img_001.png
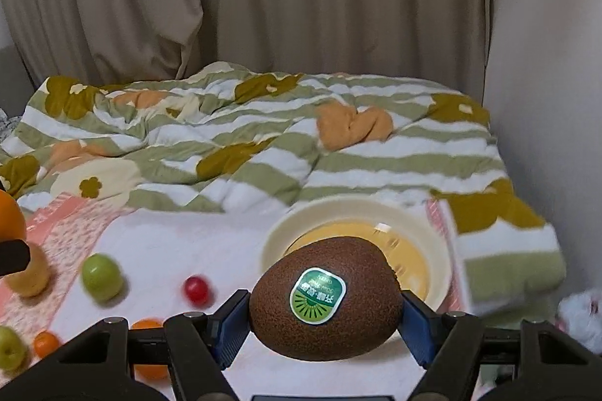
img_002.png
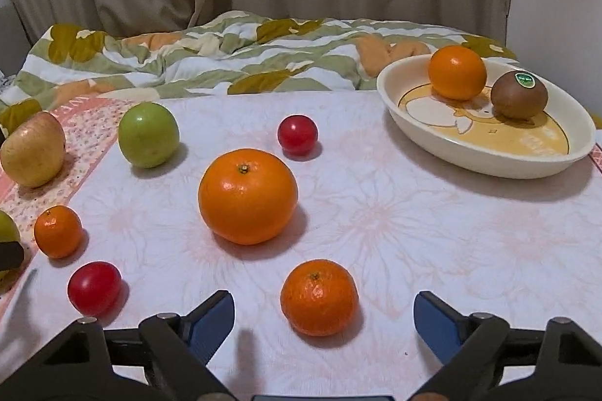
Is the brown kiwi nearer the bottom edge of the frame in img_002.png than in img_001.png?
no
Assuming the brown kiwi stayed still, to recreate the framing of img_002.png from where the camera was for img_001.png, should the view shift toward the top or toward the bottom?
toward the bottom
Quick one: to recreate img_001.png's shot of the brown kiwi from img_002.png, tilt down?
no
